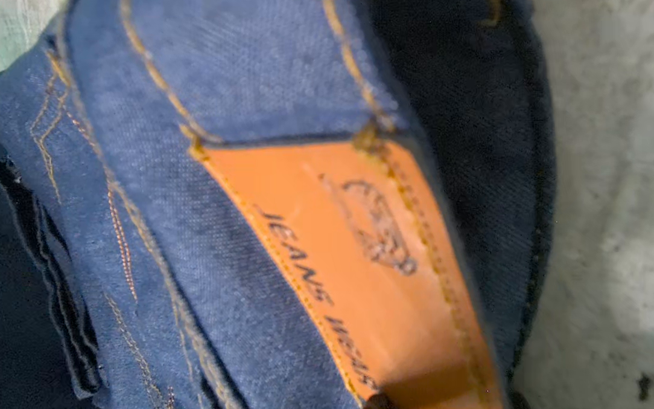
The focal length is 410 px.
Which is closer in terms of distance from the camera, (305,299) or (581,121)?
(581,121)

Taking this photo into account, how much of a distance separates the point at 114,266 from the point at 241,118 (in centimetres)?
14.7

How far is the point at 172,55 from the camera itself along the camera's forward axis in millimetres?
71

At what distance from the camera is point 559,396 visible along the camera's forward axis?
0.078 meters

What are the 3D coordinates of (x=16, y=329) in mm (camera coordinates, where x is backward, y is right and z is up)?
(-287, -168, -65)

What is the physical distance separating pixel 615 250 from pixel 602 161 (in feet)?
0.050

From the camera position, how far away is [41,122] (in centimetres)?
20.4

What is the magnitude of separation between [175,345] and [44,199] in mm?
113

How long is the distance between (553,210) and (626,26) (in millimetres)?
31

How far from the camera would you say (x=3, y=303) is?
0.939 ft

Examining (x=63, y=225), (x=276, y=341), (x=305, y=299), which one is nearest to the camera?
(x=305, y=299)

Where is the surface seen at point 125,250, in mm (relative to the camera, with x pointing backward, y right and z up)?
(-184, -74, -16)

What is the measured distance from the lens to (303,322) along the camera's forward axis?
0.105 meters

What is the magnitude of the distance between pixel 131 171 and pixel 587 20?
9.8cm

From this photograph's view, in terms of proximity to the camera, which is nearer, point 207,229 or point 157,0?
point 157,0

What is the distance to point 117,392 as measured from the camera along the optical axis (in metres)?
0.252

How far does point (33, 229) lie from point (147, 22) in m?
0.250

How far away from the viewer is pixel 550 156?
6.4cm

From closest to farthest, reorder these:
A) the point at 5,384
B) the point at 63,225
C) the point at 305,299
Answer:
the point at 305,299 → the point at 63,225 → the point at 5,384

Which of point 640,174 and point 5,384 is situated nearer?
point 640,174

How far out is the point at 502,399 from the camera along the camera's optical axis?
66mm

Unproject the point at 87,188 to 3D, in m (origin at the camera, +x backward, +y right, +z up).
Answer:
(-0.193, -0.091, 0.007)

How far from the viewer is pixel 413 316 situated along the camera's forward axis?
69 millimetres
